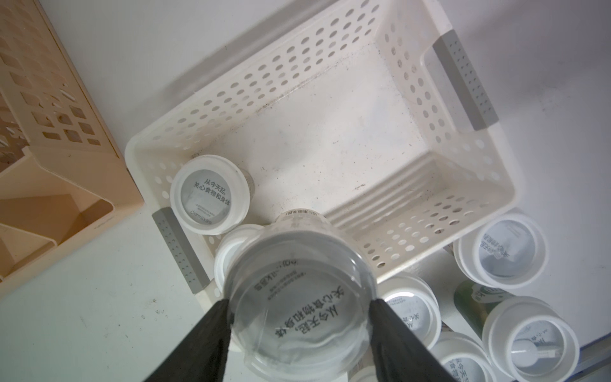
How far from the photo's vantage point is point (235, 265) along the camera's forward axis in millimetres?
95

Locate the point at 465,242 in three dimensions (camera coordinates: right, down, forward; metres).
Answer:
(0.146, 0.045, 0.190)

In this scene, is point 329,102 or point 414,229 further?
point 329,102

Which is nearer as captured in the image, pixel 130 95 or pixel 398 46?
pixel 398 46

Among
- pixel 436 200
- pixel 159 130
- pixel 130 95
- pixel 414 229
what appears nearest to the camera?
pixel 159 130

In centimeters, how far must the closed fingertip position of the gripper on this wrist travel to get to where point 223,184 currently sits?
13.3

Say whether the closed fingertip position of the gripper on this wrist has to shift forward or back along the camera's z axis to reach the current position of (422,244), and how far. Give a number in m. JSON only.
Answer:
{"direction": "forward", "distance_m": 0.094}

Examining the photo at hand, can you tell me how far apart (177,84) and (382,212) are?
29.7 centimetres

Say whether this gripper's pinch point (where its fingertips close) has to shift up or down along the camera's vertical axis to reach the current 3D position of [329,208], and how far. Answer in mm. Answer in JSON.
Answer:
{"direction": "up", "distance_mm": 26}

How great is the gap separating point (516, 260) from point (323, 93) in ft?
0.812

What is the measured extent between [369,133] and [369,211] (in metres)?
0.089

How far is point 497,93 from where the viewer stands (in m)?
0.249

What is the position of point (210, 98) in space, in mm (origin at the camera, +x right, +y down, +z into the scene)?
(-83, -76, 194)

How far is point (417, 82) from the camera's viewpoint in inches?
8.55

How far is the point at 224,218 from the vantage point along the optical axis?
19.4 centimetres

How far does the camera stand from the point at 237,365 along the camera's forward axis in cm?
28.5

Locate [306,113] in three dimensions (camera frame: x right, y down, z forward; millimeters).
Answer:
(6, -85, 259)

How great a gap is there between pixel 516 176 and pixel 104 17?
1.576 ft

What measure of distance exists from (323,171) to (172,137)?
0.541 feet

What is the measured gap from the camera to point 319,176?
0.864ft

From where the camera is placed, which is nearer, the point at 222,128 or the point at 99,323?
the point at 222,128

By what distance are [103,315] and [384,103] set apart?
1.480 ft

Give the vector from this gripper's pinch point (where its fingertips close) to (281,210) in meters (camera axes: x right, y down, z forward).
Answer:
(-0.026, -0.024, 0.173)

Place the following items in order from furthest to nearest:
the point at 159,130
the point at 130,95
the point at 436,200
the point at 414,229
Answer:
the point at 130,95
the point at 436,200
the point at 414,229
the point at 159,130

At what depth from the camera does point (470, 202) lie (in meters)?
0.201

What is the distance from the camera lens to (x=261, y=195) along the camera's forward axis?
26.8cm

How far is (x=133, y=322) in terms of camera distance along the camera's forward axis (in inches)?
11.41
